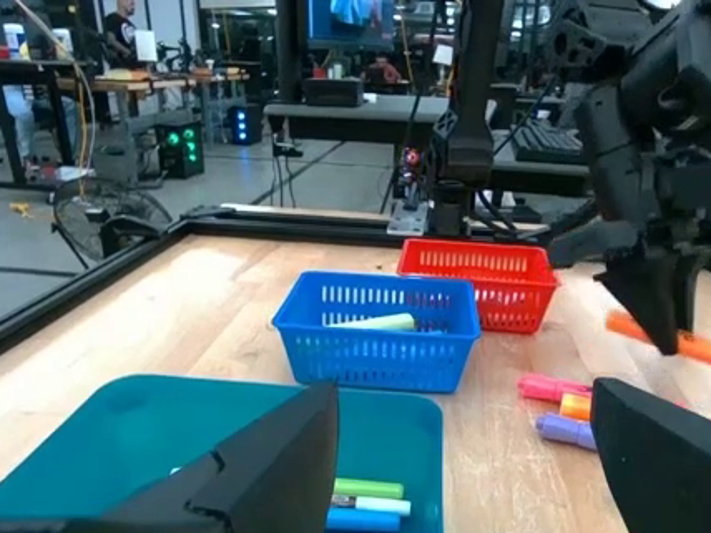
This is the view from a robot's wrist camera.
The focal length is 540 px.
axial distance tip to the blue marker @ (346, 520) (millimetres):
126
lateral move to align with the blue marker @ (346, 520) (millimetres; positive means right):
-44
forward fingertip travel left to the orange marker @ (696, 349) (millimetres):
264
the neon-pink plastic marker @ (537, 387) forward separation from the jaw tips along the approach axis (millimetres):
274
the teal bin @ (153, 420) side relative to gripper (left/right):
left
